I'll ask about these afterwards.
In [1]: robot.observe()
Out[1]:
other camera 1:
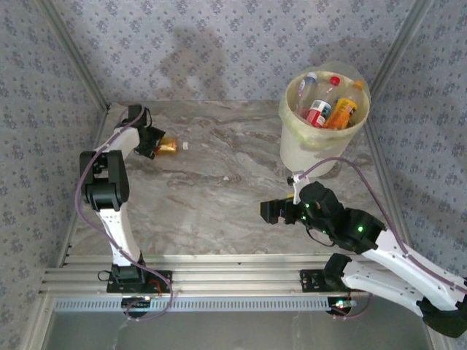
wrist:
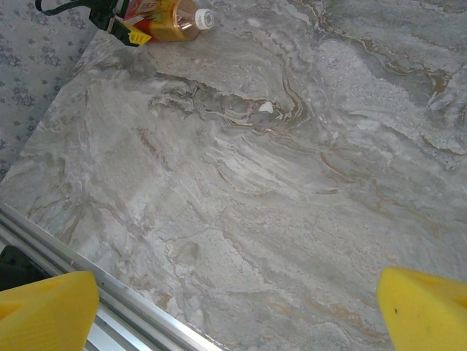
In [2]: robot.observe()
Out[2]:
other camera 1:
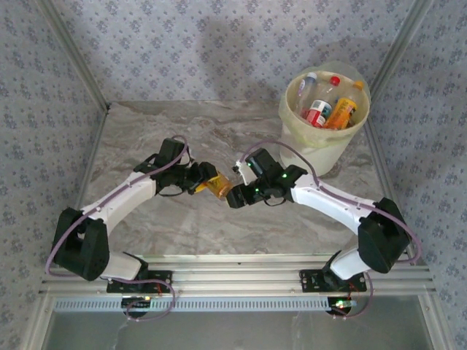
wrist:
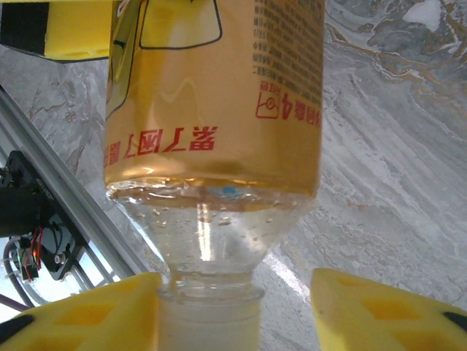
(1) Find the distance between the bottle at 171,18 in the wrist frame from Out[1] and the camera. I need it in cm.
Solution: Approximately 46.9 cm.
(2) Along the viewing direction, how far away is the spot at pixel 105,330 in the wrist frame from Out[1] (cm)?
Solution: The spot at pixel 105,330 in the wrist frame from Out[1] sits about 36.1 cm away.
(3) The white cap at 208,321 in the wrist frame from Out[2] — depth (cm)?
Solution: The depth is 7.5 cm.
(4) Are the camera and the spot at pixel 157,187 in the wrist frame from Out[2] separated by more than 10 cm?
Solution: Nope
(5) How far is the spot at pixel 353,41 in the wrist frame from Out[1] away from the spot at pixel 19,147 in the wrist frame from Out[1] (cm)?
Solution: About 72.7 cm apart.
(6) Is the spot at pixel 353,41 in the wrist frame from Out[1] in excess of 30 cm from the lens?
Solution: Yep
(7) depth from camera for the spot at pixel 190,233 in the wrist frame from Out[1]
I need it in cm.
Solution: I'd say 36.4 cm.
